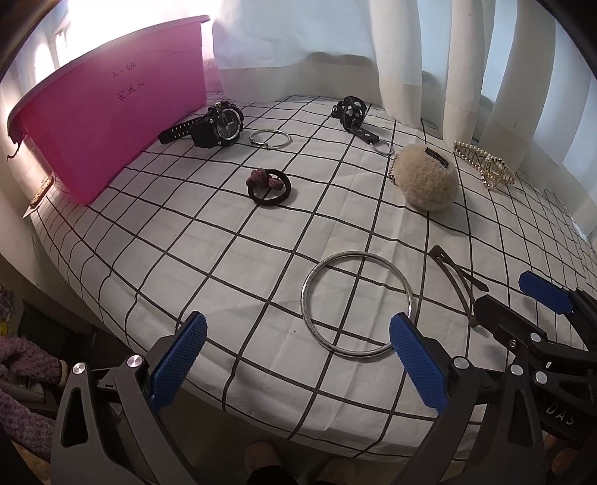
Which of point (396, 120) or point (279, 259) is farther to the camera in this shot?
point (396, 120)

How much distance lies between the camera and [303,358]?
0.394 feet

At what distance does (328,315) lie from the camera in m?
0.135

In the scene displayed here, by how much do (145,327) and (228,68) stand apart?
1.359 ft

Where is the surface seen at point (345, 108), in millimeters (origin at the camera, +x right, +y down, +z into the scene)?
(60, -181, 251)

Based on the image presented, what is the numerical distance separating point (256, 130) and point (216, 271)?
0.204 metres

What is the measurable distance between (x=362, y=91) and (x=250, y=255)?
13.81 inches

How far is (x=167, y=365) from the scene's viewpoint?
0.067 metres

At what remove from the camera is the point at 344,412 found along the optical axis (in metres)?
0.101

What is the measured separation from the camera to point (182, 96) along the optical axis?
282mm

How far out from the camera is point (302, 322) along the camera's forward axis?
0.434ft

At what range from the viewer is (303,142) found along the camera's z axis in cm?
24.4

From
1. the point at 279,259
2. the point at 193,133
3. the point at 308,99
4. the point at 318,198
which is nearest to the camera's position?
the point at 279,259

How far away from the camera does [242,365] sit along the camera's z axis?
0.118m

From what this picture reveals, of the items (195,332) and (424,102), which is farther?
(424,102)

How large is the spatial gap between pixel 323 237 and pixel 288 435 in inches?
5.50

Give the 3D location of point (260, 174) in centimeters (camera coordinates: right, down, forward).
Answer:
(-3.3, -6.4, 18.7)

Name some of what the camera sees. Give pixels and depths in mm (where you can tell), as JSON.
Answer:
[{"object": "checked cloth", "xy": [186, 239], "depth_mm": 169}, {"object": "pink plastic tub", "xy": [111, 123]}, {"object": "big thin silver metal bangle", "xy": [357, 305]}, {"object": "black chunky wristwatch", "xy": [215, 124], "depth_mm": 211}]
